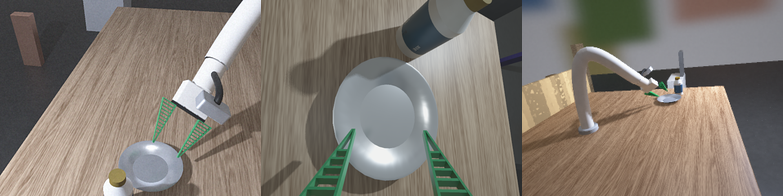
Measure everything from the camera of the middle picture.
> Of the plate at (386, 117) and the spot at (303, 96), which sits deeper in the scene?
The plate at (386, 117).
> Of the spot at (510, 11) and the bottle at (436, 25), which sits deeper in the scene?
The spot at (510, 11).
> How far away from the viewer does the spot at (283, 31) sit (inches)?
6.0in.
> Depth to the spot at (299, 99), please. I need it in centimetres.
15.1cm.
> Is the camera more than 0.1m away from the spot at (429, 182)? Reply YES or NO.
YES.
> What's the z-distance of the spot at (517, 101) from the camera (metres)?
2.092m.
